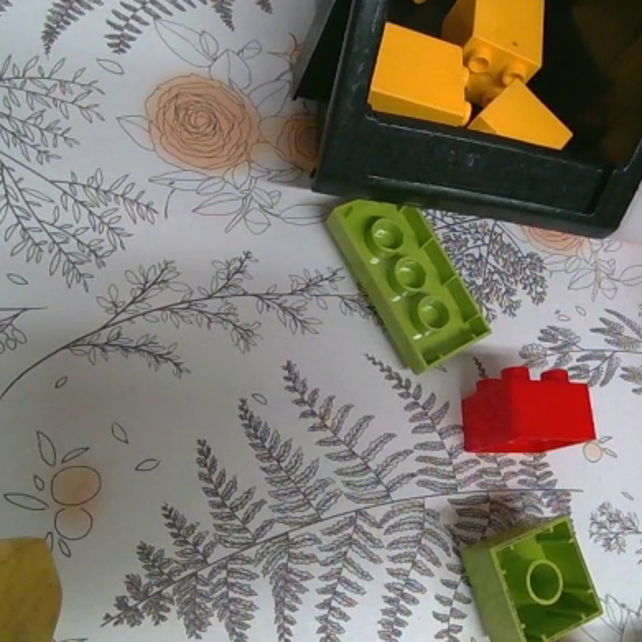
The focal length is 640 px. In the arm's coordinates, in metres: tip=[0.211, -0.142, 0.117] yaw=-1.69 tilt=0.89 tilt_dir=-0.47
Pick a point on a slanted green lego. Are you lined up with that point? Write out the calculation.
Slanted green lego: at (410, 282)
Where the gripper would land, going straight down: (231, 569)
Error right in the picture ≈ 0.056 m
Error up in the picture ≈ 0.095 m
Picture right, in the arm's axes = (cos(yaw), sin(yaw)) = (cos(-1.69), sin(-1.69)) = (-0.119, -0.993)
Picture up, in the arm's axes = (-sin(yaw), cos(yaw)) = (0.993, -0.119)
Move = error right * picture right + error up * picture up = 0.056 * (-0.119, -0.993) + 0.095 * (0.993, -0.119) = (0.088, -0.067) m
Goal = tip + move = (0.211, -0.142) + (0.088, -0.067) = (0.299, -0.209) m
Length of the move = sqrt(0.088^2 + (-0.067)^2) = 0.111 m
Lined up (within 0.02 m)? 0.111 >= 0.02, so no
